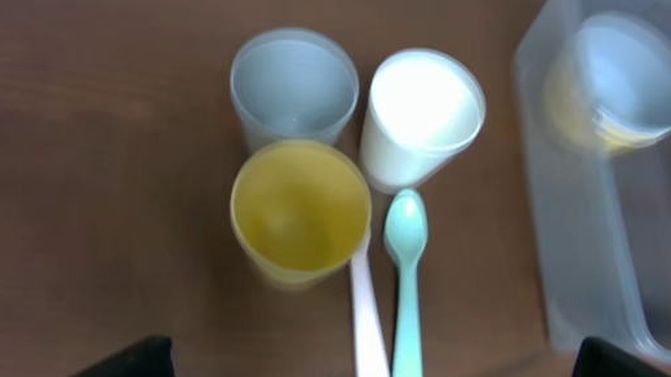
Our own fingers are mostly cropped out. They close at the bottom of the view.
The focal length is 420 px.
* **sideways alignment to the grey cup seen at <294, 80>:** left by 5 centimeters
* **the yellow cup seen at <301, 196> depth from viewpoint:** 29 centimeters
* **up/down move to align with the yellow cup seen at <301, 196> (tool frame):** down by 4 centimeters
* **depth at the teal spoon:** 32 centimeters
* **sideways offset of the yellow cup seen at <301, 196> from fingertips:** left by 4 centimeters
